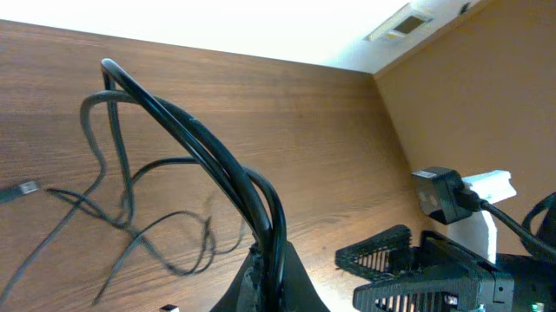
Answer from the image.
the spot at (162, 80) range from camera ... 51.0 cm
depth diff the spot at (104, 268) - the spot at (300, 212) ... -22.1 cm
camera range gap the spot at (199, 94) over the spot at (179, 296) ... 14.3 cm
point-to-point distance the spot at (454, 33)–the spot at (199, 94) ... 77.5 cm
